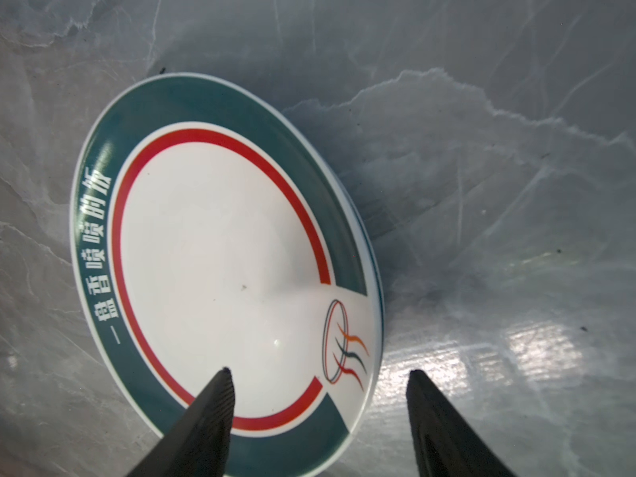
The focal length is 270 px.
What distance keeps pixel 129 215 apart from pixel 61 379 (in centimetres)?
22.8

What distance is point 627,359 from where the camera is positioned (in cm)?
9.3

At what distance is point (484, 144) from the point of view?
97 mm

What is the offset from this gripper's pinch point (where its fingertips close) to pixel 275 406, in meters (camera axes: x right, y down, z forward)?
(-0.022, 0.029, 0.039)

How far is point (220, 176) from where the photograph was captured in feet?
0.401

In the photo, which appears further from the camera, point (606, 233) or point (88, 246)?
point (88, 246)

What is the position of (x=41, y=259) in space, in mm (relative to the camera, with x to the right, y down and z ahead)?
(-239, 17, 238)

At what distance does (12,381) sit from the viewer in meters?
0.314

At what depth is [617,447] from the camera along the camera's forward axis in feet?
0.326

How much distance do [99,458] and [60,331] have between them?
12.1 cm

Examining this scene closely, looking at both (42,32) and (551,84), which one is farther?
(42,32)

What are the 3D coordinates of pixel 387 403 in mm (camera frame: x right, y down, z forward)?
(35, 76, 134)

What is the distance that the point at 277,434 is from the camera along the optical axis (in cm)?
13.2

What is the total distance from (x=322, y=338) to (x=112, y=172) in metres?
0.133

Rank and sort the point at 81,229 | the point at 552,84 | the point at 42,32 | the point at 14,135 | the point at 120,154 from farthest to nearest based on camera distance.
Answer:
1. the point at 14,135
2. the point at 42,32
3. the point at 81,229
4. the point at 120,154
5. the point at 552,84

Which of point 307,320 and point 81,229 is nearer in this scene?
point 307,320

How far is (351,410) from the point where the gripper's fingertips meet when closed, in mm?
22

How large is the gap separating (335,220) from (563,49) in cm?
9.1

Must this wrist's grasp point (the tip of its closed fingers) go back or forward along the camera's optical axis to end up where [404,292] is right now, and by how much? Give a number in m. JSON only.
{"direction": "forward", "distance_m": 0.024}

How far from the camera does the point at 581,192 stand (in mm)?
89

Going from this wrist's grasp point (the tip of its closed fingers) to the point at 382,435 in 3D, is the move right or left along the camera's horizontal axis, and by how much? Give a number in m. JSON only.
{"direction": "right", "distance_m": 0.032}

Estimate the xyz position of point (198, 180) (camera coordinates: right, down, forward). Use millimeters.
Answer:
(-56, -26, 128)

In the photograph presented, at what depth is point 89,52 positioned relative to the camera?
0.169 meters

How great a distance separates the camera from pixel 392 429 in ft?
0.446

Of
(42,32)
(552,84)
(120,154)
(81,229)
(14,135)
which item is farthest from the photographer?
(14,135)

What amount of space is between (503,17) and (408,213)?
7.0 centimetres

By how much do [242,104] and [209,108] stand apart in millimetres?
18
